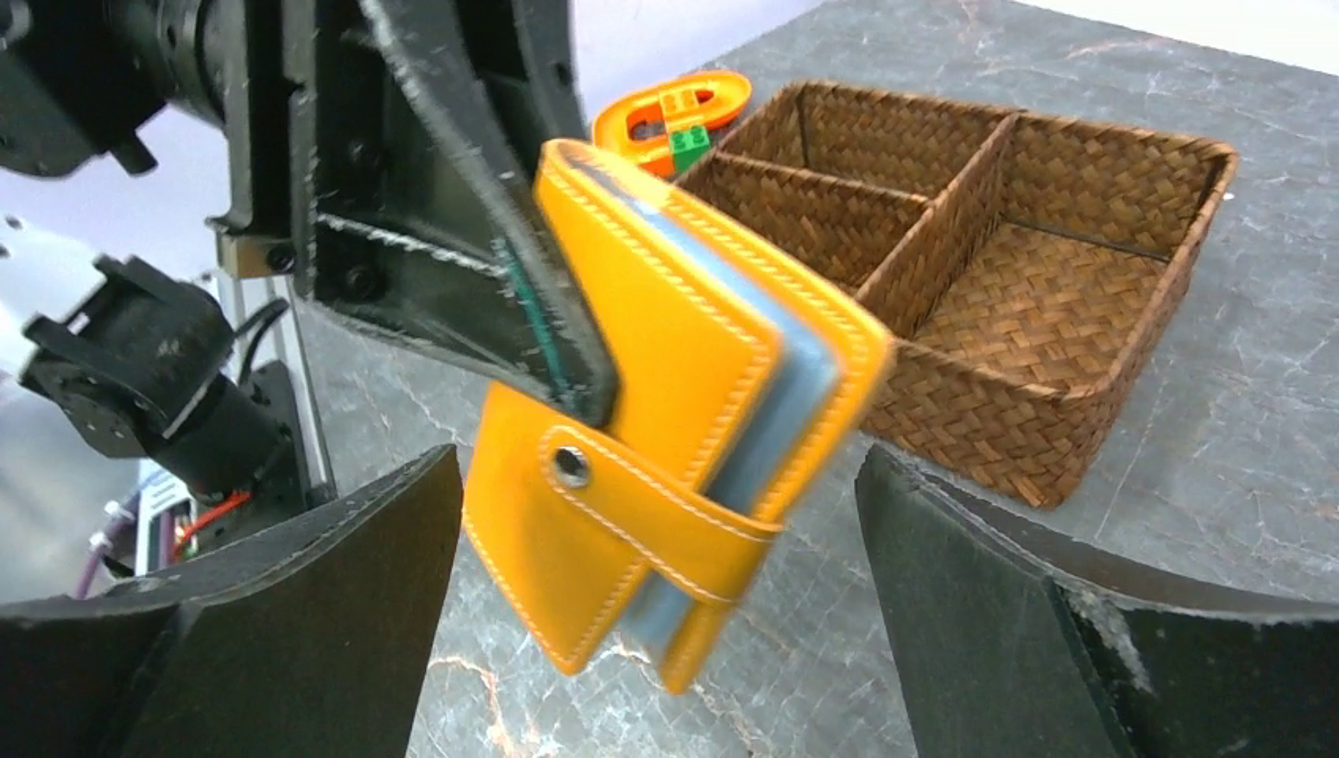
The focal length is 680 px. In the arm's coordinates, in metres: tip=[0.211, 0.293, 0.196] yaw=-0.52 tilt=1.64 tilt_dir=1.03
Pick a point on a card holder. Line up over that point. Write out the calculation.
Card holder: pixel (626, 514)
Going straight down, the gripper lands at: (658, 457)
Error right in the image ≈ -0.007 m
Error up in the image ≈ -0.014 m
Image right, in the arm's axes = (cos(yaw), sin(yaw)) = (cos(-0.52), sin(-0.52)) = (0.868, -0.497)
Image up, in the arm's axes = (-sin(yaw), cos(yaw)) = (0.497, 0.868)
Move = error right * image right + error up * image up = -0.007 * (0.868, -0.497) + (-0.014) * (0.497, 0.868) = (-0.013, -0.009) m
Goal = tip + move = (0.211, 0.293) + (-0.013, -0.009) = (0.198, 0.284) m
Length of the move = sqrt((-0.013)^2 + (-0.009)^2) = 0.016 m
Lined up before moving (within 0.02 m)? 0.016 < 0.02, so yes
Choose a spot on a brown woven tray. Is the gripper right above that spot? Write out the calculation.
Brown woven tray: pixel (1006, 225)
Going straight down, the gripper lands at: (658, 457)
Error right in the image ≈ 0.184 m
Error up in the image ≈ 0.280 m
Image right, in the arm's axes = (cos(yaw), sin(yaw)) = (cos(-0.52), sin(-0.52)) = (0.868, -0.497)
Image up, in the arm's axes = (-sin(yaw), cos(yaw)) = (0.497, 0.868)
Move = error right * image right + error up * image up = 0.184 * (0.868, -0.497) + 0.280 * (0.497, 0.868) = (0.299, 0.152) m
Goal = tip + move = (0.211, 0.293) + (0.299, 0.152) = (0.510, 0.445) m
Length of the move = sqrt(0.299^2 + 0.152^2) = 0.335 m
Lined up (within 0.02 m)? 0.335 >= 0.02, so no
